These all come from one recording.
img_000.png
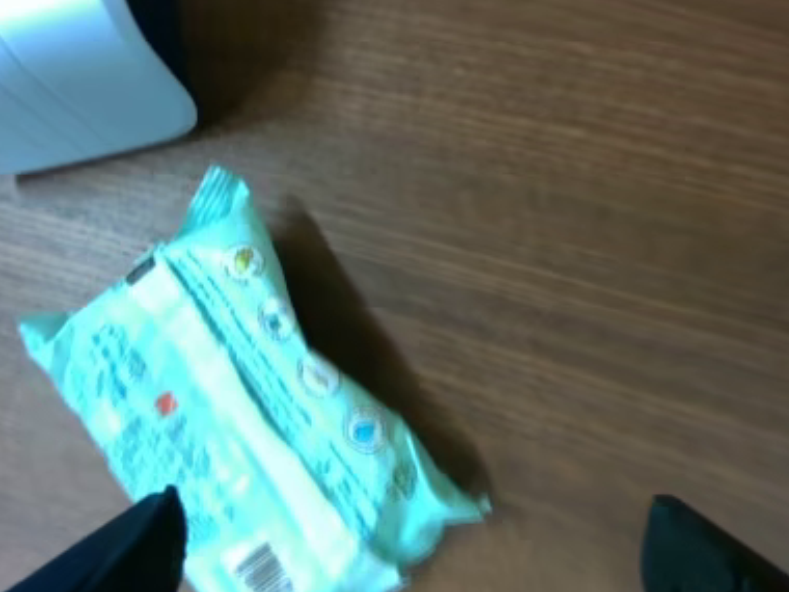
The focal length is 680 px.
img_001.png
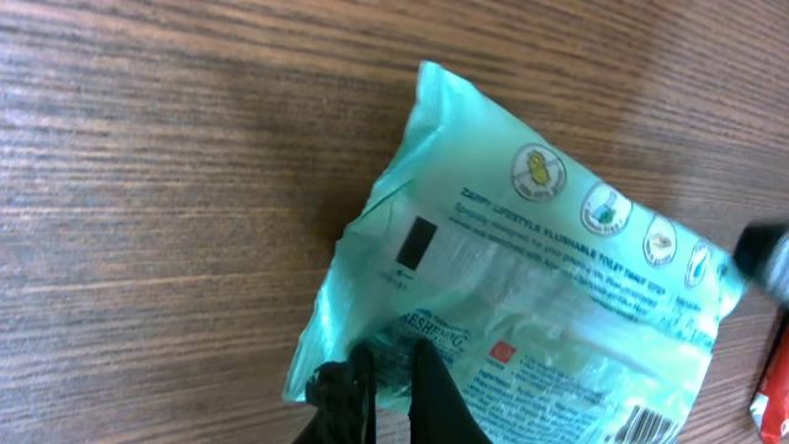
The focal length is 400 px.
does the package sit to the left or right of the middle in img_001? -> right
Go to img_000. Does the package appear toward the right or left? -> left
